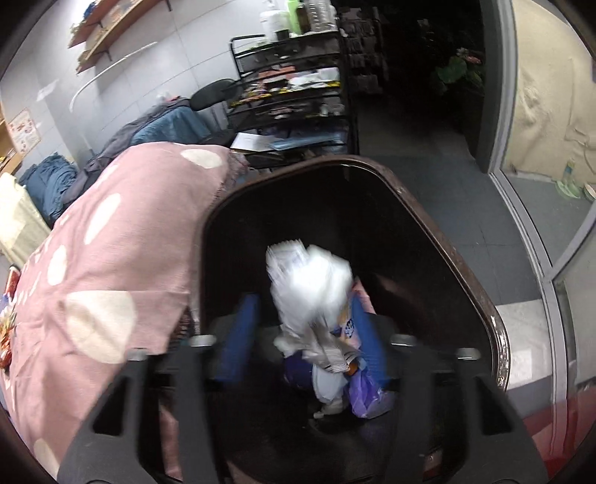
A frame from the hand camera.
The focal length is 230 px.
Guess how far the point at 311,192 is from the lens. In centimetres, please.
About 28.1 centimetres from the camera.
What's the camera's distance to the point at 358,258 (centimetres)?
Roughly 35.9 centimetres.
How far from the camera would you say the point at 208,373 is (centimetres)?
6.2 centimetres from the camera.
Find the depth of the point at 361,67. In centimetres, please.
226.1 centimetres from the camera.
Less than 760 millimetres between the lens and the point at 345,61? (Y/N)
Y
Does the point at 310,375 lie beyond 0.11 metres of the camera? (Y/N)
Y
